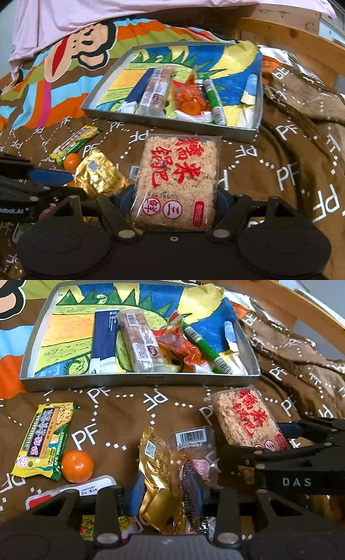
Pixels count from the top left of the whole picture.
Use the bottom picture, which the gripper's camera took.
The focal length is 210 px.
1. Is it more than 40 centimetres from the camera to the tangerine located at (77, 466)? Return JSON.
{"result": false}
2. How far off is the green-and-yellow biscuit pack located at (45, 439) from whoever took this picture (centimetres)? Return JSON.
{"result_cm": 18.6}
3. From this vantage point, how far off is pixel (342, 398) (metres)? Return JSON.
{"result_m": 0.252}
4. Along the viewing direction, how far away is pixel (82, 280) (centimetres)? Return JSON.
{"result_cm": 31.3}
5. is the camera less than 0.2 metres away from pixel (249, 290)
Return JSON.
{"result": false}
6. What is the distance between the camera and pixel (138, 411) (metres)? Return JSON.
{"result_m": 0.241}
